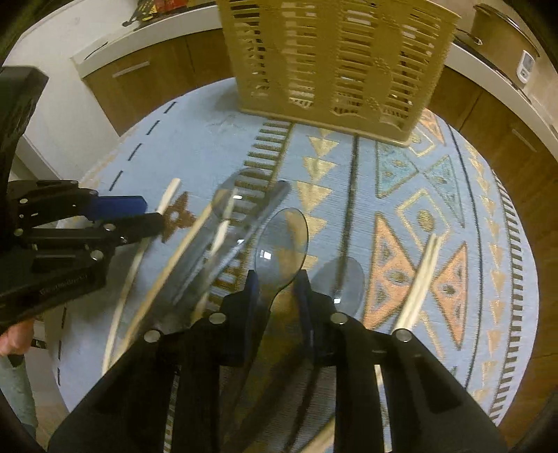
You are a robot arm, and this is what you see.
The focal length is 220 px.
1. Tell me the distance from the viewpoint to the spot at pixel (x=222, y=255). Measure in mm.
130 mm
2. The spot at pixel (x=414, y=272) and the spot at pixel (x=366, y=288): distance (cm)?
3.7 cm
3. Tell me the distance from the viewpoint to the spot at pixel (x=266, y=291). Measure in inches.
4.6 in
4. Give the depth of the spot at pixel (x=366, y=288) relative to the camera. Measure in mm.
116 mm
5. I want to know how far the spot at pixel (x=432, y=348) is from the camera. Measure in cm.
9.4 cm
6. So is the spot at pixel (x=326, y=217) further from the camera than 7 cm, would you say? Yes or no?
yes
